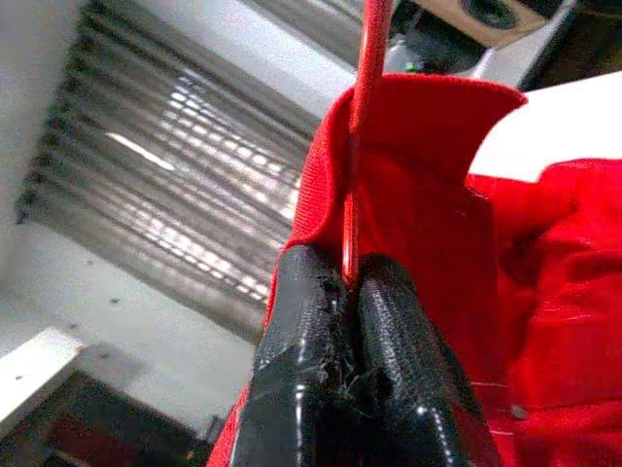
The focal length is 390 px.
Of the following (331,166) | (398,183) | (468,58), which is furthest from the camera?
(468,58)

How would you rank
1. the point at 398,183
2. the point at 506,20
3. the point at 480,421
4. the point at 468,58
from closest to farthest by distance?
the point at 480,421, the point at 398,183, the point at 506,20, the point at 468,58

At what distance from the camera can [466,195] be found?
0.151m

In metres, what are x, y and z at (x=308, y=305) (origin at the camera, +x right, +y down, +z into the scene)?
(-0.001, 0.013, 0.065)

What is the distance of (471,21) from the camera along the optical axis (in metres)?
0.757

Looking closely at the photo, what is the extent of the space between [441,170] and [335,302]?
0.093 meters

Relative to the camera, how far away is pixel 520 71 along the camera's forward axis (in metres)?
0.631

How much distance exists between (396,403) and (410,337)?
0.010m

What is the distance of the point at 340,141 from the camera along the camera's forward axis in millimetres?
85

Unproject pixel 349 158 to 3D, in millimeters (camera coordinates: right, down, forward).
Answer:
(8, -16, 85)

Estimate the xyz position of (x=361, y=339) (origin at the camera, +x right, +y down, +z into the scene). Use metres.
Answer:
(0.008, 0.019, 0.067)

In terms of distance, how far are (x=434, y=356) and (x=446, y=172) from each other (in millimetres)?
97

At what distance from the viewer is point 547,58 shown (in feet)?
2.025

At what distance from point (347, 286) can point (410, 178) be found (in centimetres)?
7.5

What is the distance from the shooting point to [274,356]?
0.060 metres

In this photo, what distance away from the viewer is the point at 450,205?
0.485 ft

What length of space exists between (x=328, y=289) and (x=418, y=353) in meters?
0.018

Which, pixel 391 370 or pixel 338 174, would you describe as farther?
pixel 338 174

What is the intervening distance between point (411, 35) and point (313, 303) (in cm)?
102.7

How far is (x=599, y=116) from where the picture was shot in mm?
363

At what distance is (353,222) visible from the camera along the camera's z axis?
8.3 cm

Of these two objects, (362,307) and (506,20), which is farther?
(506,20)
